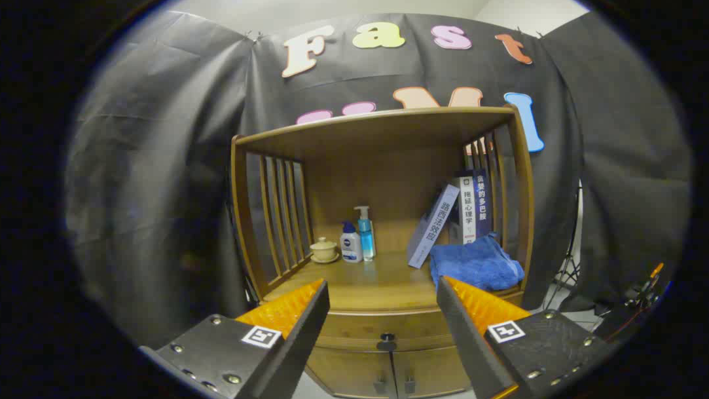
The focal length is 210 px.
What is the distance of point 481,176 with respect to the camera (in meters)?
0.442

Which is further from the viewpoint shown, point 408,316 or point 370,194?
point 370,194

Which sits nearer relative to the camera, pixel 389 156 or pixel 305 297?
pixel 305 297

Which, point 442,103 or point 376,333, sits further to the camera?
point 442,103

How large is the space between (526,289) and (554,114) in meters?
0.960

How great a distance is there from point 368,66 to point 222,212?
0.863 meters

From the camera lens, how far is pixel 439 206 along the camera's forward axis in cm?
47.5

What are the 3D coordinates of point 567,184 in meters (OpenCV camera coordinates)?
(0.924, -0.081, 0.584)

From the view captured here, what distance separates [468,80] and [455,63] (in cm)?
10.8

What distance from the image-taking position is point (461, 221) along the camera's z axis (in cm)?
47.2

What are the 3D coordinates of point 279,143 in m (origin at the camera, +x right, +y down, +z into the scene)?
(-0.167, -0.137, 0.434)

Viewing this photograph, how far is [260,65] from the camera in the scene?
78.2 centimetres

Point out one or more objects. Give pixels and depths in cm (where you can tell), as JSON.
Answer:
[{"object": "small lidded ceramic cup", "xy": [324, 249], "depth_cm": 60.5}, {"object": "leaning books", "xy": [457, 215], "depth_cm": 51.1}, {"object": "tall clear pump bottle", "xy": [365, 234]}, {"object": "brown wooden cabinet", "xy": [378, 133], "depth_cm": 44.0}, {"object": "soft folded towel", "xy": [476, 263], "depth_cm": 34.4}, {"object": "small dark round knob", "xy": [387, 336], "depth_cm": 32.7}]

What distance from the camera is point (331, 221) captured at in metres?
0.705

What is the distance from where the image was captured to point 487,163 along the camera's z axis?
425 mm

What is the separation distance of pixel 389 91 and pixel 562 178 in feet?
2.778

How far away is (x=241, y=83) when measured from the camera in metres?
0.753

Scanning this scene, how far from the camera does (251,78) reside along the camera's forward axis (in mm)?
767
